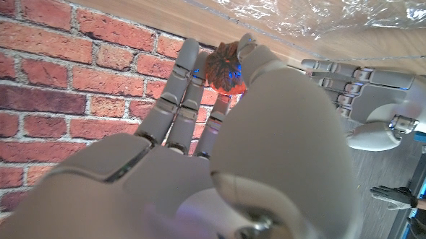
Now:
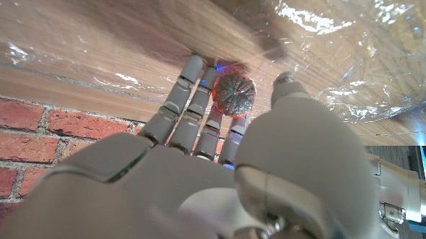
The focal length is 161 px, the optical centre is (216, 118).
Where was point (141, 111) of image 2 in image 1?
[164, 14]
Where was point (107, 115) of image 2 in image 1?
[130, 20]
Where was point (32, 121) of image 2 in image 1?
[65, 21]
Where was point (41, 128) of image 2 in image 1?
[74, 29]
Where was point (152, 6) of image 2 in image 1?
out of view
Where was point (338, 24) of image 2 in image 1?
out of view
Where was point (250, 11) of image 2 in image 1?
out of view
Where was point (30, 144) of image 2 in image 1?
[69, 44]
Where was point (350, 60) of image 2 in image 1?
out of view
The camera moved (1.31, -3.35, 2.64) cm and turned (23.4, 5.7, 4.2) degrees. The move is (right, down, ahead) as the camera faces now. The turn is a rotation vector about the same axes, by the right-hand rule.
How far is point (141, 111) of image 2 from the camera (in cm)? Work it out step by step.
In image 1: (164, 14)
Lens distortion: small, but non-square pixels can throw off triangulation
Depth by eye: about 38.2 cm
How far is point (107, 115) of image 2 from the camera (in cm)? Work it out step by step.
In image 1: (130, 20)
Lens distortion: small, but non-square pixels can throw off triangulation
Depth by eye: about 46.3 cm
